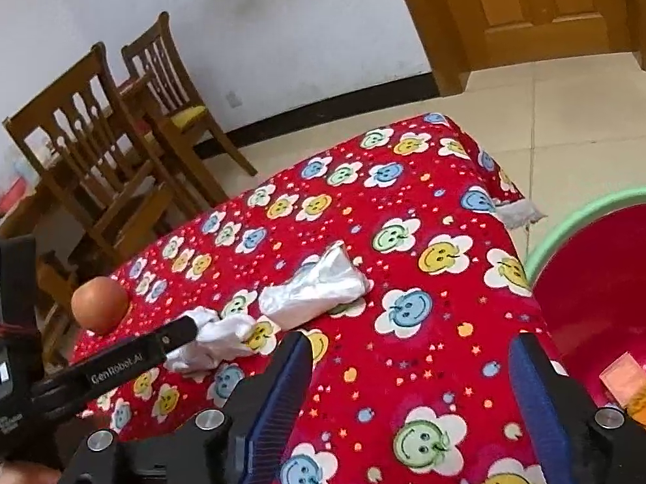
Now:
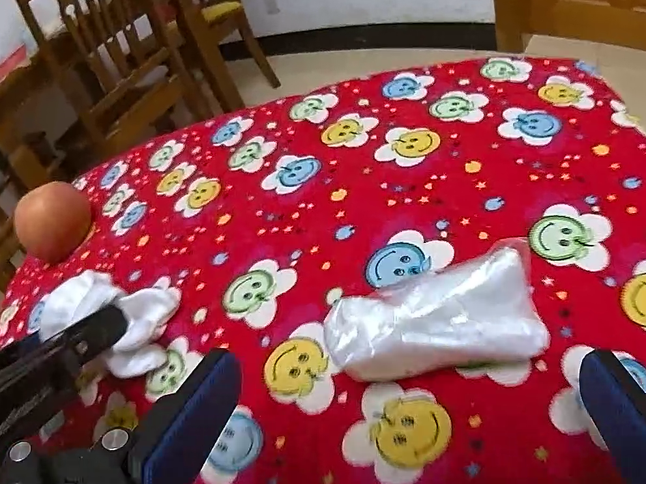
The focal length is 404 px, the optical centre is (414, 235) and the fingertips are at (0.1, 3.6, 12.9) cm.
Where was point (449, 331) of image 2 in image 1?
[312, 290]
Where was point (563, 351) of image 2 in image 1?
[382, 295]
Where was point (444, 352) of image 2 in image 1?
[314, 303]
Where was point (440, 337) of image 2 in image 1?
[308, 294]
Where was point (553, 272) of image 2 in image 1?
[382, 257]
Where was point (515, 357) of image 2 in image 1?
[349, 298]
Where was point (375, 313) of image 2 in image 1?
[279, 290]
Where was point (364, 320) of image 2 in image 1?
[274, 295]
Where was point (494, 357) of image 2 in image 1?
[341, 300]
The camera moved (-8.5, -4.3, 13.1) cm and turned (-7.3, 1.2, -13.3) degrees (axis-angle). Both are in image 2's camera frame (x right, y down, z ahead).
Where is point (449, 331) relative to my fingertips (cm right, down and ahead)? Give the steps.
Match in image 1: (312, 290)
Lens distortion: small
Corrected for the turn = (312, 290) rotated by (7.3, -1.2, 13.3) degrees = (300, 213)
Disparity in x = 300 - 449 = -149 px
Pixels from centre = 300 - 414 = -114 px
Depth = (focal length * move right - pixels from centre * move ahead) / disparity = (404 * (-8.5) - (-114) * 13.1) / (-149) = (-3434 - (-1493.4)) / (-149) = -1940.6 / (-149) = 13.0 cm
Right of the camera = (x - centre x) * depth / focal length = (449 - 414) * 13.0 / 404 = 1.1 cm
Down from the camera = (y - centre y) * depth / focal length = (331 - 235) * 13.0 / 404 = 3.1 cm
Offset = (right, down, depth) - fingertips = (1.1, 3.1, 13.0) - (0.1, 3.6, 12.9) = (1.0, -0.5, 0.1) cm
Between the fingers? yes
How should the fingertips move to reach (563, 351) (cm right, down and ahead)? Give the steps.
Match in image 1: (382, 295)
Lens distortion: noticeable, but triangulation still works here
Corrected for the turn = (382, 295) rotated by (7.3, -1.2, 13.3) degrees = (367, 234)
Disparity in x = 367 - 563 = -196 px
Pixels from centre = 367 - 414 = -47 px
Depth = (focal length * move right - pixels from centre * move ahead) / disparity = (404 * (-8.5) - (-47) * 13.1) / (-196) = (-3434 - (-615.7)) / (-196) = -2818.3 / (-196) = 14.4 cm
Right of the camera ≈ 5.7 cm
Down from the camera ≈ 4.5 cm
Offset = (right, down, depth) - fingertips = (5.7, 4.5, 14.4) - (0.1, 3.6, 12.9) = (5.6, 0.9, 1.5) cm
Between the fingers? no
